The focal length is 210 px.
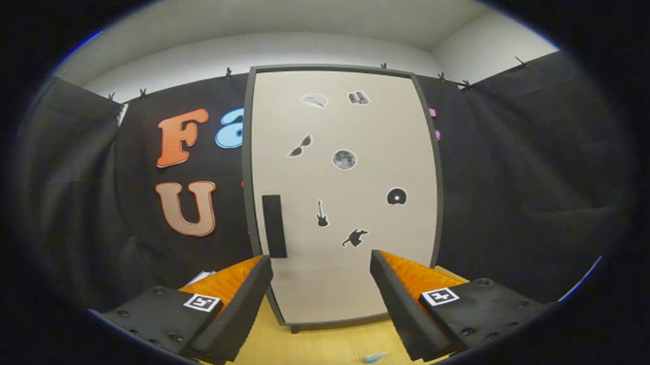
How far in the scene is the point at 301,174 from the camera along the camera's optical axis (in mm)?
392

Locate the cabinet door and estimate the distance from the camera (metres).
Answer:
(364, 138), 0.416 metres

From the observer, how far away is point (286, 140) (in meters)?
0.392

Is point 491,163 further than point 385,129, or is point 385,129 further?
point 491,163

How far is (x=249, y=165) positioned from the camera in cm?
37.7

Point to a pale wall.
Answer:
(261,50)

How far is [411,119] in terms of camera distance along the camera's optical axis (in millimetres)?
437

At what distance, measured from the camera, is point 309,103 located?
40.6cm

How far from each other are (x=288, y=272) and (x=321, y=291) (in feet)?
0.311

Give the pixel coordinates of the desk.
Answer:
(319,347)

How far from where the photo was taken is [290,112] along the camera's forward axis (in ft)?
1.305

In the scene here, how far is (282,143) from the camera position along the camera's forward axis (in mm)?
390

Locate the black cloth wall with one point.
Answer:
(520,189)

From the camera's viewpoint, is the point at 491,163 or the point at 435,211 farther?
the point at 491,163

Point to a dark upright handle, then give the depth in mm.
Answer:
[273,226], 368 mm

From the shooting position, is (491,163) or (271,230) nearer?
(271,230)

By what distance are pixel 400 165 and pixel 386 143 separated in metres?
0.060

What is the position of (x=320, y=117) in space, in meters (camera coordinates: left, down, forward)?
(0.008, -0.148, 0.406)

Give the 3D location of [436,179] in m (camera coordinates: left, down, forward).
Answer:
(-0.253, -0.007, 0.437)

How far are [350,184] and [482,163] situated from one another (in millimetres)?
1144

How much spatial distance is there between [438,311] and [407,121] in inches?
17.83

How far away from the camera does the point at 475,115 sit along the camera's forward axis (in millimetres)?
1097
